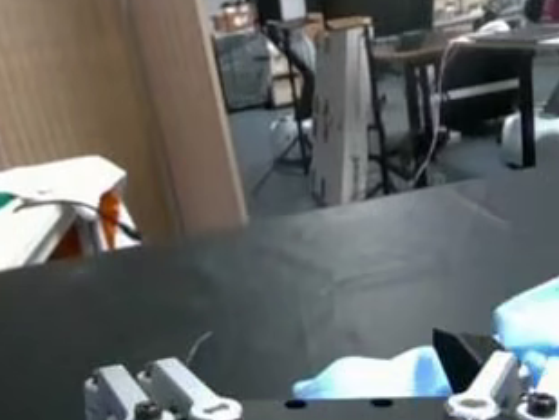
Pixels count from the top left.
Operator: Which sits closer to the camera, the surface at [366, 196] or the surface at [279, 339], in this frame? Reply in plain English.
Robot: Of the surface at [366, 196] and the surface at [279, 339], the lower depth value goes to the surface at [279, 339].
Operator: depth of the surface at [33, 19]
Reply in plain English.
Robot: Along the camera's viewing axis, the surface at [33, 19] is 164.1 centimeters out.
Operator: What depth would a depth sensor at the camera report for the surface at [281, 163]? Reply in plain English.
Robot: The depth of the surface at [281, 163] is 392.0 centimeters.
Operator: Does the surface at [549, 303] lie beyond 20 centimeters of the camera? Reply YES or NO.
Robot: YES
Operator: Estimate the distance between the camera and the surface at [78, 312]. Reply in plain English.
Robot: The surface at [78, 312] lies at roughly 50.9 centimeters from the camera.
